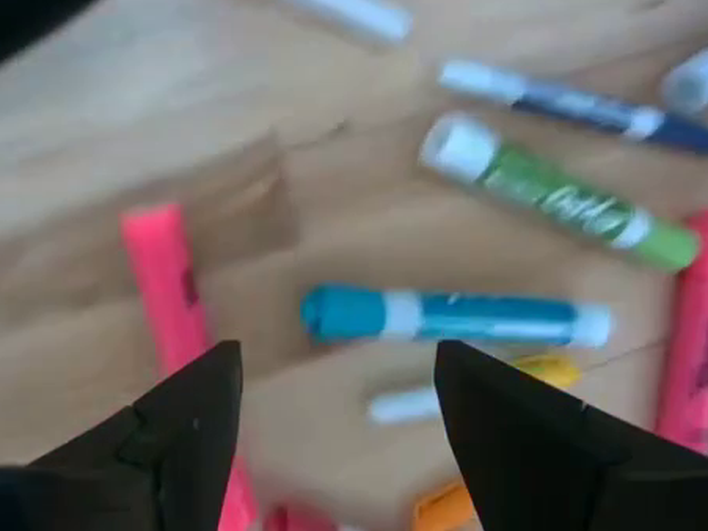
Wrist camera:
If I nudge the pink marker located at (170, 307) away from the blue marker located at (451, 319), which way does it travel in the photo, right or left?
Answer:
Left
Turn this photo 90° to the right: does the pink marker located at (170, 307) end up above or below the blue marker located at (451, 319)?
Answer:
Above
